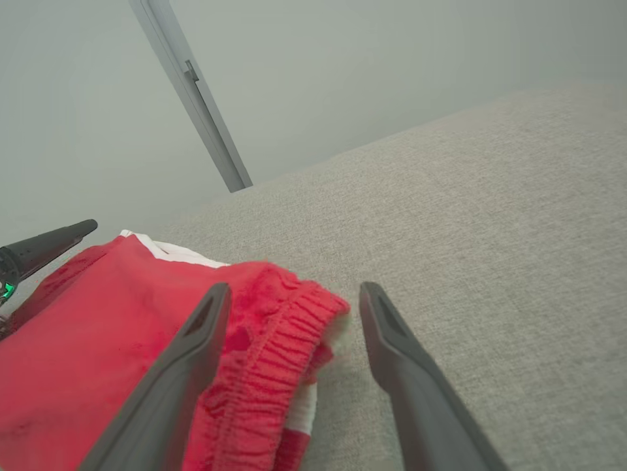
**What's the camera depth reading for the gathered elastic waistband located at (276, 354)? Give it in centimeters.**
I'd say 9.8 centimeters.

**The spot at (121, 48) or the spot at (530, 118), farther from camera?**
the spot at (121, 48)

**Please tell me the depth of the spot at (104, 110) as seen from the camera. Give it in centimeters.**
Somewhere near 59.6 centimeters.

**I want to know how far the spot at (183, 346) is from the camera. Give it in centimeters.**
I'd say 7.4 centimeters.

**From where this photo was taken, how far away is the spot at (545, 222)? Give it in centimeters.**
Roughly 18.1 centimeters from the viewpoint.

**Does the spot at (370, 262) or the spot at (330, 176) sit farther from the camera?**
The farther one is the spot at (330, 176).

